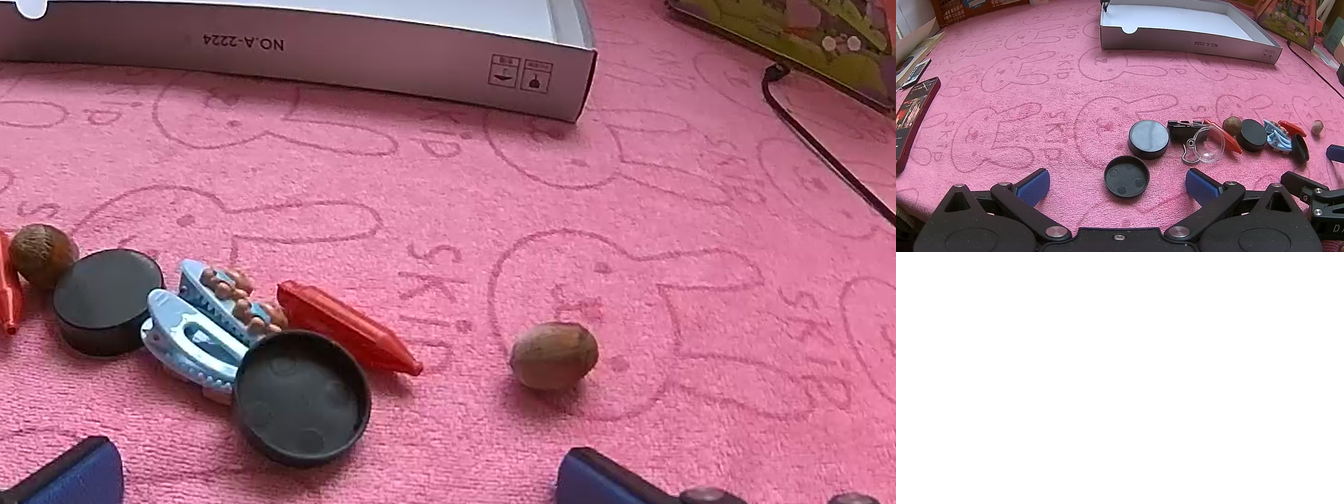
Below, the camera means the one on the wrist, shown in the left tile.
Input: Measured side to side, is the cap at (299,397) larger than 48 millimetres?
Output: no
